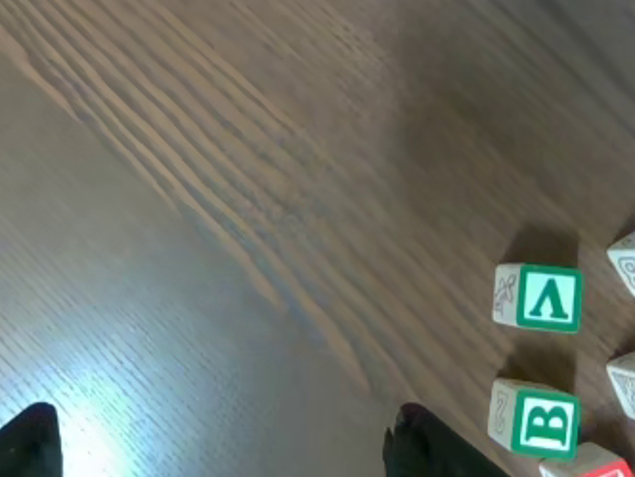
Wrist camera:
Question: does the camera sit more than 10 cm from the point at (291, 87)
Answer: Yes.

Question: Where along the depth axis is the point at (207, 177), counting from the camera (cm)? Tell me briefly.
Answer: That's 33.5 cm.

Question: From the camera, how far is the point at (125, 96) (cm)? Tell me briefly.
Answer: It's 33.3 cm away.

